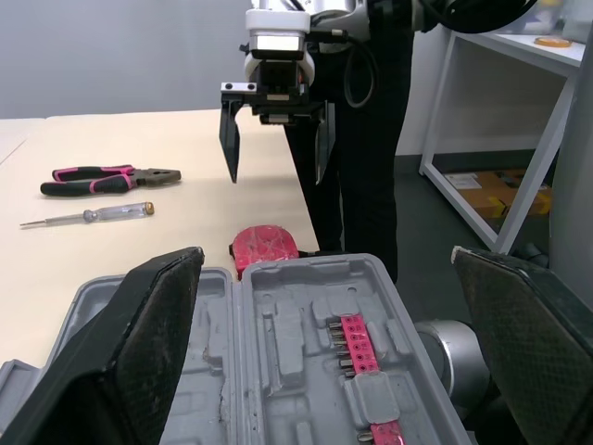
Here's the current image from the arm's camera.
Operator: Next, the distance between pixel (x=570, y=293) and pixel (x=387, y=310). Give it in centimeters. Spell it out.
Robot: twenty-two centimetres
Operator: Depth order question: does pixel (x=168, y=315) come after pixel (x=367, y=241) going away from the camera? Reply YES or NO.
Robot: NO
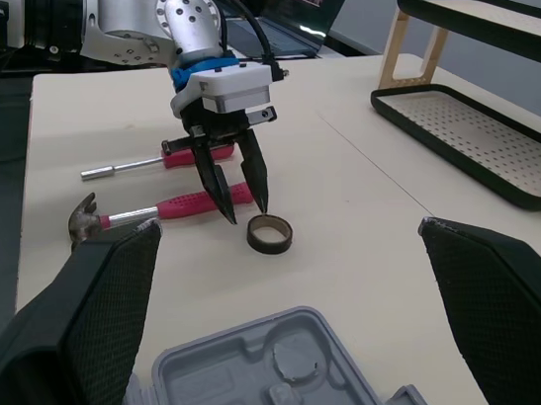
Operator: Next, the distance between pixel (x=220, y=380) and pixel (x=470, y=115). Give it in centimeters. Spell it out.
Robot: fifty-two centimetres
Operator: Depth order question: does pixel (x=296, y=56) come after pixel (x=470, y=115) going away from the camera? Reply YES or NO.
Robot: YES
